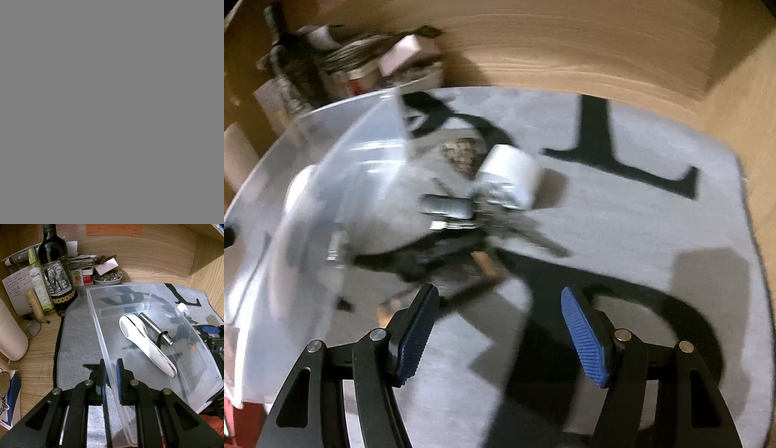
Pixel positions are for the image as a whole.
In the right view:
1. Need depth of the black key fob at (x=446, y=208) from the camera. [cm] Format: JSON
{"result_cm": 17}
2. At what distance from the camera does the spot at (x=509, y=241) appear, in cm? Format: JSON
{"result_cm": 15}
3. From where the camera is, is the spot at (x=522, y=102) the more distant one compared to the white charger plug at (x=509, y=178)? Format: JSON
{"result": true}
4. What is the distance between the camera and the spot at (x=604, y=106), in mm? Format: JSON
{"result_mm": 246}
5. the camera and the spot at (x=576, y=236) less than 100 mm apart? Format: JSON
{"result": false}
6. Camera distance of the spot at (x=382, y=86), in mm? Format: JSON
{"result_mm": 276}
